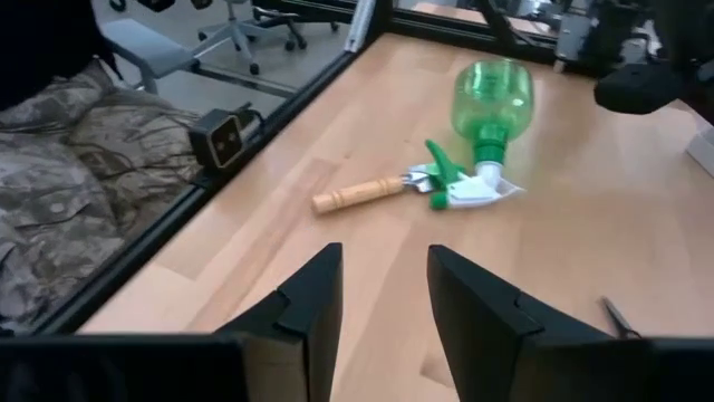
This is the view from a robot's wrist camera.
Between point (x=277, y=74) and point (x=391, y=65), the greater distance from the camera belongs to point (x=277, y=74).
The z-distance from the camera to point (x=685, y=180) is 39 cm.
By my estimate, point (x=358, y=72) is 55 cm from the camera.
The z-distance from the camera to point (x=334, y=279) is 8 cm.
In camera coordinates, point (x=231, y=268) has a depth of 30 cm.
